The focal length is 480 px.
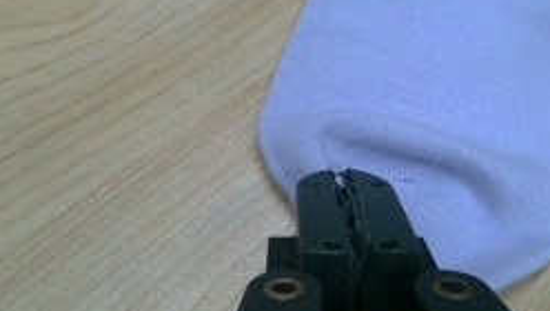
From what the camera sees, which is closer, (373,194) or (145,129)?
(373,194)

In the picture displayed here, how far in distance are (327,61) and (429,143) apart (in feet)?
0.111

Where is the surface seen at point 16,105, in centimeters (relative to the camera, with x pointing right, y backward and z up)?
(-6.5, -12.4, 1.2)

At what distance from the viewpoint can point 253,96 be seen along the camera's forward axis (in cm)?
12.8

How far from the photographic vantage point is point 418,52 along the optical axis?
12.4cm

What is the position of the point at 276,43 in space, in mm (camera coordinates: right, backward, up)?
(0, -137, 31)

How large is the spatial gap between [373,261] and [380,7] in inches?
3.30

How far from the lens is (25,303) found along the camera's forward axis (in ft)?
0.334

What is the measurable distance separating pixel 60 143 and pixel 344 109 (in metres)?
0.069

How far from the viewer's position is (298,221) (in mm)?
82

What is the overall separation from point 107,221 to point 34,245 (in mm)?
16

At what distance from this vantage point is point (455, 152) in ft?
0.333

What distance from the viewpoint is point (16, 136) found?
12.0cm

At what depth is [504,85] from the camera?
12.0 centimetres

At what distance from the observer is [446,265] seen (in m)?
0.092

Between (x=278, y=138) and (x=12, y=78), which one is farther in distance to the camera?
(x=12, y=78)

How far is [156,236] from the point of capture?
0.361 ft

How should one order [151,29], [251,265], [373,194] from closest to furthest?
[373,194]
[251,265]
[151,29]

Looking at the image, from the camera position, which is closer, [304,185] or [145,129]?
[304,185]

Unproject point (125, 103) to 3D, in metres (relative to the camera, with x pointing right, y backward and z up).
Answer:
(-0.038, -0.126, 0.013)

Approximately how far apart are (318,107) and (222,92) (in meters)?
0.031

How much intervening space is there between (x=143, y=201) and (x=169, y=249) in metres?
0.014

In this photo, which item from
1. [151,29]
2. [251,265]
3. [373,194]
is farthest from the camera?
[151,29]
